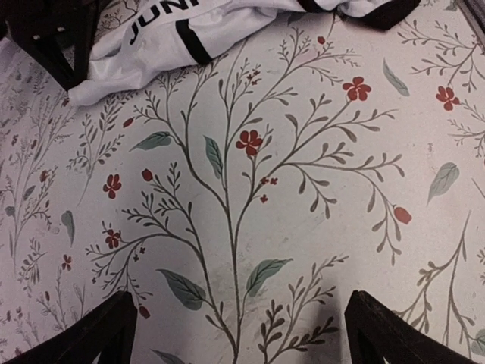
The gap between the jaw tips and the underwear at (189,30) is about 17 cm.
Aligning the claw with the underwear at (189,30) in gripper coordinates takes 4 cm to the left and 11 cm up.
